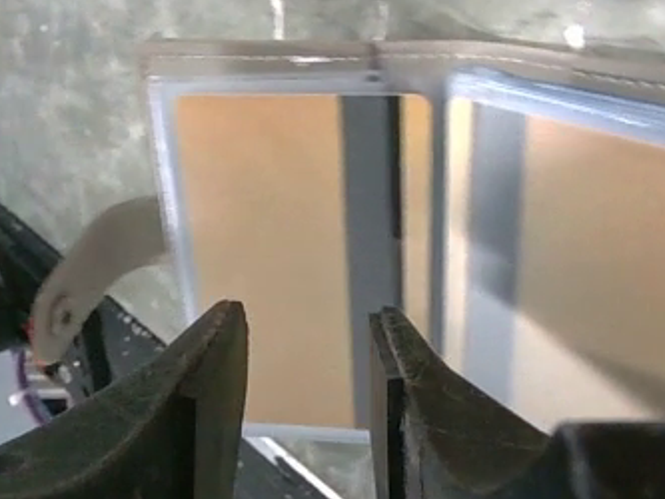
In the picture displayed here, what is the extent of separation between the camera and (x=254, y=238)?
17.6 centimetres

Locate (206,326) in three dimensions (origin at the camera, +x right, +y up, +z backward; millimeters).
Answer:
(-21, -13, -132)

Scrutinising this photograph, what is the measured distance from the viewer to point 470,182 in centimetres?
15.4

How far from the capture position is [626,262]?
5.28 inches

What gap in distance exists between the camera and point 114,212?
7.77 inches

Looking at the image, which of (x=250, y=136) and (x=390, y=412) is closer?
(x=390, y=412)

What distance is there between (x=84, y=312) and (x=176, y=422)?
0.110 m

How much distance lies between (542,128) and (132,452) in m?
0.092

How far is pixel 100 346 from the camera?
377 millimetres

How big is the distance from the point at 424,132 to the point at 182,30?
4.22 inches

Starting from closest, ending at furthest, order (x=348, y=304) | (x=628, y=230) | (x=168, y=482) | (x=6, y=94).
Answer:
(x=168, y=482) < (x=628, y=230) < (x=348, y=304) < (x=6, y=94)

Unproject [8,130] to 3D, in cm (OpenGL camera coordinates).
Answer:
(-15.8, 5.8, -38.2)

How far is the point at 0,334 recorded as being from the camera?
0.422 metres

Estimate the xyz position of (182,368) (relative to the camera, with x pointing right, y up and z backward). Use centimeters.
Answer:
(-2.1, -1.6, -10.9)

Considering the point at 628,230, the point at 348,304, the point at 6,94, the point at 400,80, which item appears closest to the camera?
the point at 628,230

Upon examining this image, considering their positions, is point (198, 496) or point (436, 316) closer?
point (198, 496)

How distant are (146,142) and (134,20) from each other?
0.044 meters

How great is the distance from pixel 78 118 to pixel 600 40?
9.16 inches

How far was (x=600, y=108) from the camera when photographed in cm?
13.2

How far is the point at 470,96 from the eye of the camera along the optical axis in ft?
0.487

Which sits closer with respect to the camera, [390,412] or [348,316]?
[390,412]

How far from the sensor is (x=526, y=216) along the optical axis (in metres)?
0.147

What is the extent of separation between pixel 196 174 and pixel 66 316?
5.1cm
